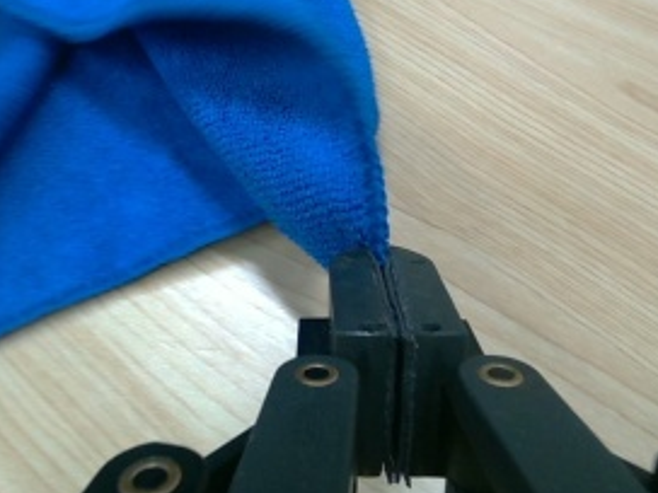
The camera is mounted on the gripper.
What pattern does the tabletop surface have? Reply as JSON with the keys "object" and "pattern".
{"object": "tabletop", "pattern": "wood grain"}
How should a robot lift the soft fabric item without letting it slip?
Pinch it firmly by an edge or corner and lift it slowly.
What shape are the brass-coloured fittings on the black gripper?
They are round rings with a hole in the middle.
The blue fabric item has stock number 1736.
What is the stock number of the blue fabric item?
1736
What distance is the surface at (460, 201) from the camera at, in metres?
About 0.160 m.
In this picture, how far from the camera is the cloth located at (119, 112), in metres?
0.165 m.
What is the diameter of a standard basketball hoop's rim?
18 inches (about 46 cm)
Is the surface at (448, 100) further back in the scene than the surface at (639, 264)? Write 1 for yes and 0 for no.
1
